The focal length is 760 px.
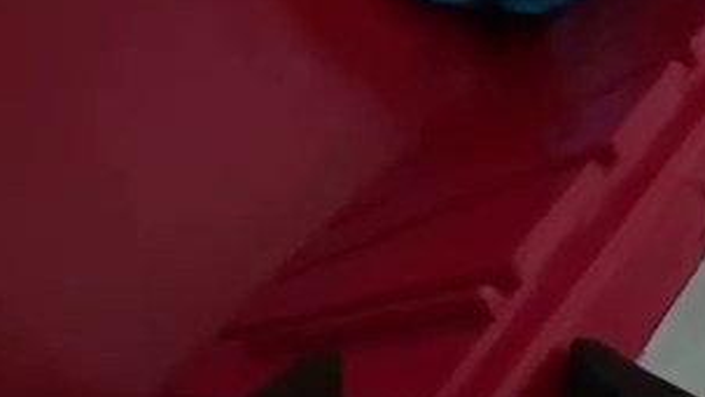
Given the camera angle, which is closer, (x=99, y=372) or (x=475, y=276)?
(x=475, y=276)

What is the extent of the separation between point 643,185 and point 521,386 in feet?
0.133

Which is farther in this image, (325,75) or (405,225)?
(325,75)

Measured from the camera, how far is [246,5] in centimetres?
23.0

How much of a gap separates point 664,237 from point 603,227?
0.038 ft

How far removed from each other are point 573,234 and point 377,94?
5.23 inches

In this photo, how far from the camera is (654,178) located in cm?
11.8

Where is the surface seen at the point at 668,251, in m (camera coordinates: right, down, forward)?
(0.051, 0.008, 0.119)

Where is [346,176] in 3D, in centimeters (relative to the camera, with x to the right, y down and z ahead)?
(-0.1, -0.6, 22.9)

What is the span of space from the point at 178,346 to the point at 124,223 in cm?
3.5

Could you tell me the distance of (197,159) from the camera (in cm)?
21.2

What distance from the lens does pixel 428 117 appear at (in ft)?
0.801

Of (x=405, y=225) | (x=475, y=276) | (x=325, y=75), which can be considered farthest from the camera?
(x=325, y=75)

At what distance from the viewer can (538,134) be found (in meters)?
0.155

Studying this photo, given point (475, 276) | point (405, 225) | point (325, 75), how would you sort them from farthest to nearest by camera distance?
point (325, 75)
point (405, 225)
point (475, 276)

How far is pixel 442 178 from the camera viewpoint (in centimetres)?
17.8

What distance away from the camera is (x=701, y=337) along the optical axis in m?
0.329

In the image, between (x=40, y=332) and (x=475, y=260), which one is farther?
(x=40, y=332)

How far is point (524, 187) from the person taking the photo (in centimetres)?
13.3

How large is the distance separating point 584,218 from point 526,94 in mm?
80

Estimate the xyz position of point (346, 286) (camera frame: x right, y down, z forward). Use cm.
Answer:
(-0.1, 1.8, 15.3)

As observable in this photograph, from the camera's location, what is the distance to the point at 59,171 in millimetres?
196
